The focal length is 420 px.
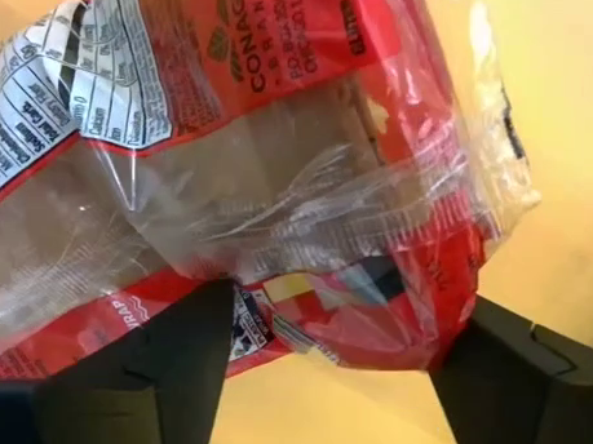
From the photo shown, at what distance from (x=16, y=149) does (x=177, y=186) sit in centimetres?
3.8

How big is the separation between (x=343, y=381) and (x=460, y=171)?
0.125 meters

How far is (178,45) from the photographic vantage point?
7.5cm

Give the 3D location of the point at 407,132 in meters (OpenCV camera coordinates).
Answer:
(0.017, -0.013, 0.064)

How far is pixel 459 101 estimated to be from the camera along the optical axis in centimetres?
6.9

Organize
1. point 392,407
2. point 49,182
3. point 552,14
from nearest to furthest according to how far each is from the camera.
point 49,182 → point 552,14 → point 392,407

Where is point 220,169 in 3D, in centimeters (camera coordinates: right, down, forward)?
(-1.4, -1.0, 7.8)

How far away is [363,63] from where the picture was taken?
0.061 m

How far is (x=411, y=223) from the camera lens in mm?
67

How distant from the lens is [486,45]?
75mm

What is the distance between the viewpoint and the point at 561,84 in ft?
0.426

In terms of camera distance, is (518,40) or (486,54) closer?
(486,54)

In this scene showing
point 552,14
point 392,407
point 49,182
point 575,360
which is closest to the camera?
point 575,360

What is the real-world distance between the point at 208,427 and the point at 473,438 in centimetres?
5.1

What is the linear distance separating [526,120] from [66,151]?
130 mm

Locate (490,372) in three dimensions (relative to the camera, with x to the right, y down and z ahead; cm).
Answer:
(3.4, 2.6, 7.3)

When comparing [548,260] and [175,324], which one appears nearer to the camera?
[175,324]

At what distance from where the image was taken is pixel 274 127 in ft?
0.230

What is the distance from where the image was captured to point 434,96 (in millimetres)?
64

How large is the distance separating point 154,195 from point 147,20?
33 millimetres

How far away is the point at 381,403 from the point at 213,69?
0.152 metres

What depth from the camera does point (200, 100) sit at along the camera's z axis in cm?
7.5

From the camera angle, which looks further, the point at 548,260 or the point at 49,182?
the point at 548,260
